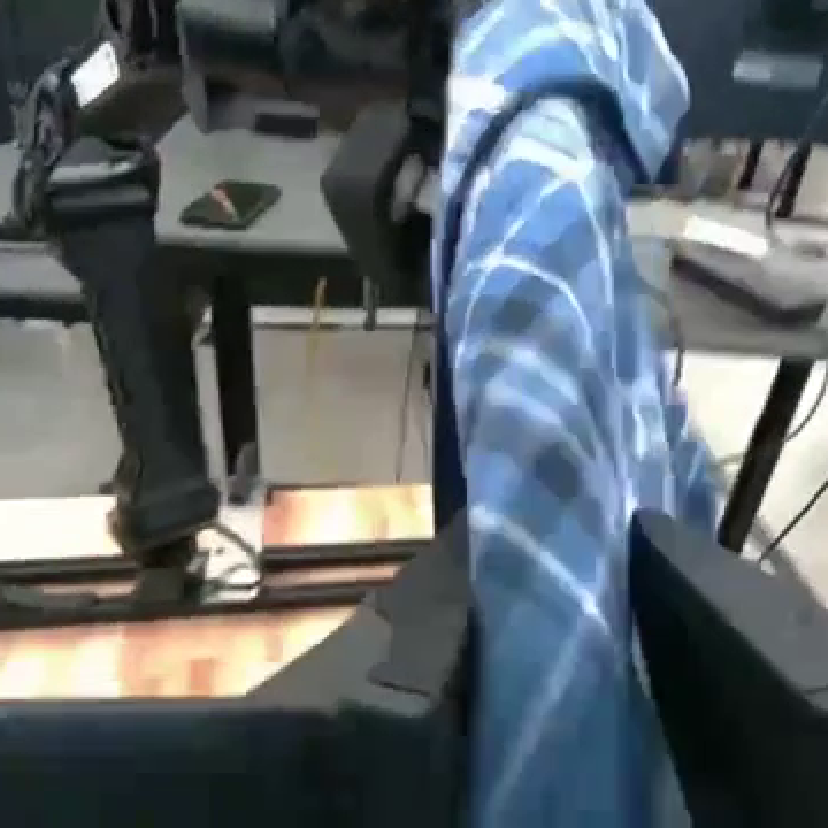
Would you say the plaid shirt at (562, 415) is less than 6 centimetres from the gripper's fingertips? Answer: Yep
